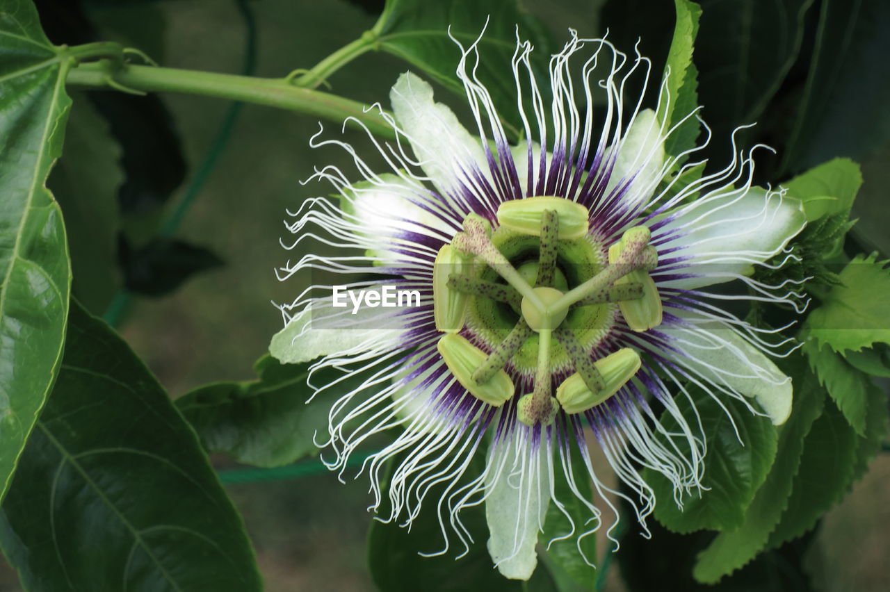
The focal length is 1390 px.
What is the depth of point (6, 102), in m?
0.192
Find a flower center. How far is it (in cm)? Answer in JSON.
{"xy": [542, 305], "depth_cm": 17.4}
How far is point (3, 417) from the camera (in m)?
0.174
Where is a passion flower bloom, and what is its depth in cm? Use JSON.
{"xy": [533, 298], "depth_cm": 17.3}
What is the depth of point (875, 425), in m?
0.200
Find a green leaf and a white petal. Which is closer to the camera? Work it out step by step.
Green leaf: pixel (771, 490), depth ≈ 19.7 cm
White petal: pixel (733, 235), depth ≈ 17.6 cm
Compare the depths: 17.6 < 19.7
Closer: white petal
